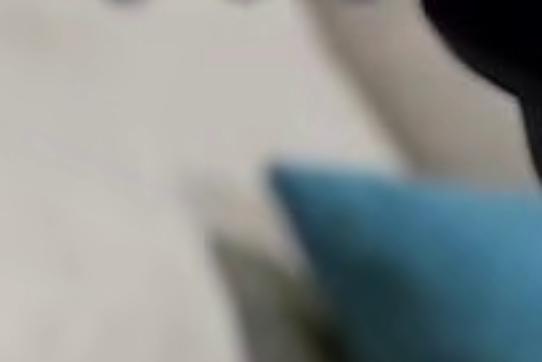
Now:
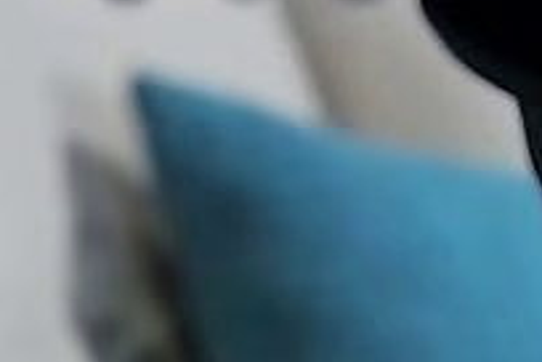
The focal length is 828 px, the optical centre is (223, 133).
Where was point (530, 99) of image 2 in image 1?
on the gripper
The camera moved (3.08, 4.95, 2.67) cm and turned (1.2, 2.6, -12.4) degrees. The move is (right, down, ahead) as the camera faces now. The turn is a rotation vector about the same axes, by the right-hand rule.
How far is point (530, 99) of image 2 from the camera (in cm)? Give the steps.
Match in image 1: it moves with the camera, so can't triangulate
Depth by eye ~ 7.1 cm
